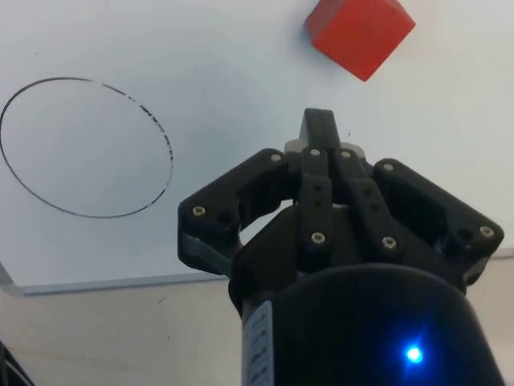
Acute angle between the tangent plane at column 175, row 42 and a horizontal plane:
1 degree
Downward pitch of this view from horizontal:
49 degrees
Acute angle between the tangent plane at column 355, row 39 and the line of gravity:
86 degrees
